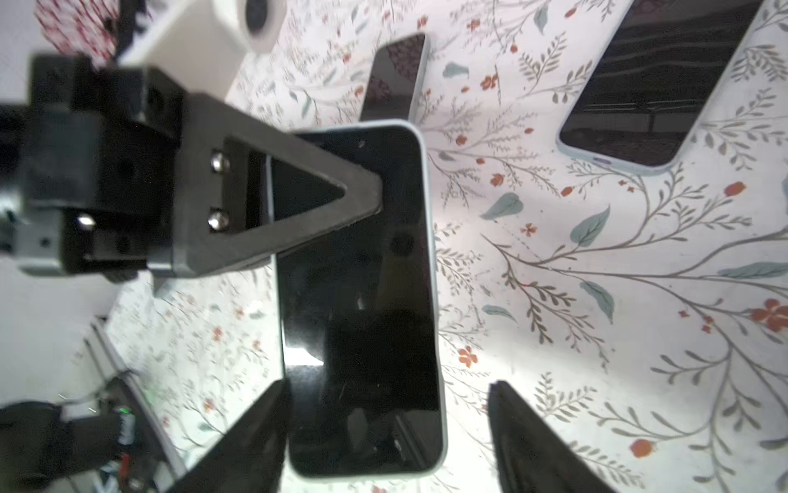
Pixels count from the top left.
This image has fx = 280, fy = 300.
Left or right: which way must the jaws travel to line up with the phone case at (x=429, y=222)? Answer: right
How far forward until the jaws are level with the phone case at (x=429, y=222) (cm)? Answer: 5.5 centimetres
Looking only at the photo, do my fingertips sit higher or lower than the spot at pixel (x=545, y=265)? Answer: lower
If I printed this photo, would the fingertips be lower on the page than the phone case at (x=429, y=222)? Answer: yes
